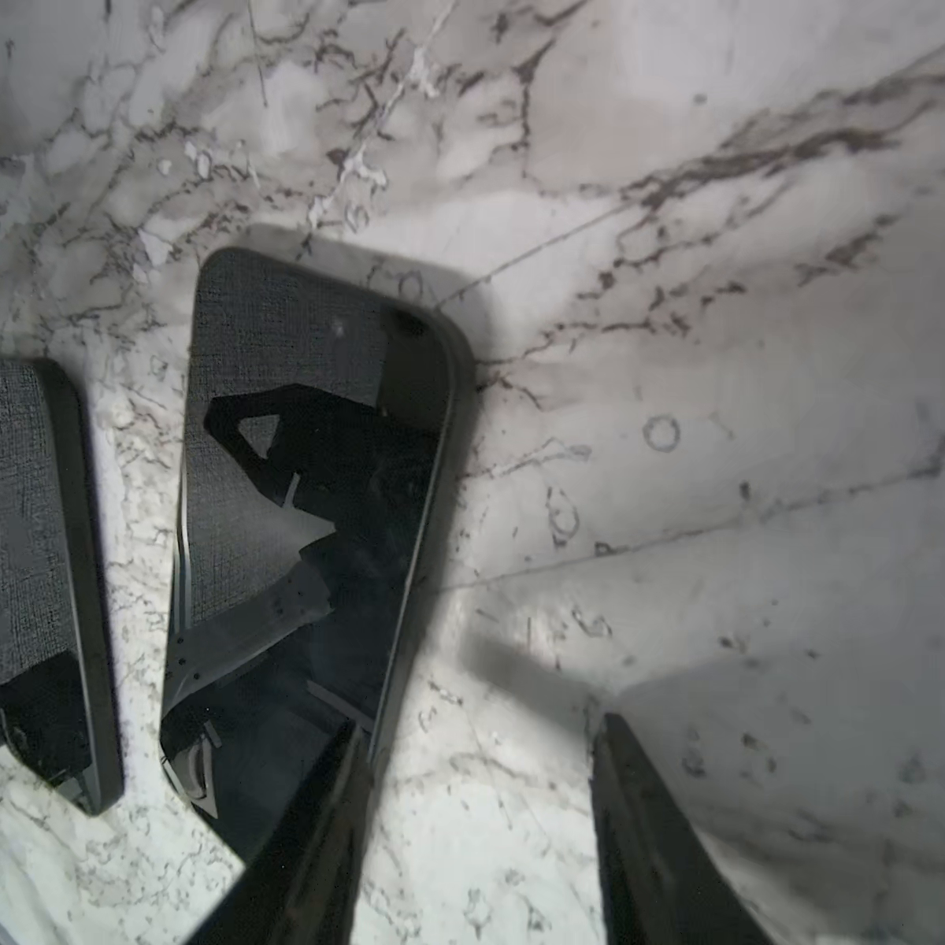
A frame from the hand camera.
Operator check: the phone at pixel <326, 376> left or right of TCP? Reply in plain English.
=> In the photo, the phone at pixel <326, 376> is found to the left of the gripper.
How far must the end effector move forward until its tips are level with the phone at pixel <326, 376>? Reply in plain English.
=> Only counting the approach direction, the phone at pixel <326, 376> is forward of the fingertip plane by 4.1 cm.
Find how much the phone at pixel <326, 376> is above or below the end effector axis, per the wrist camera. Reply in plain English.
=> To line the gripper up with the phone at pixel <326, 376> in its own frame, it must move 5.2 cm up.
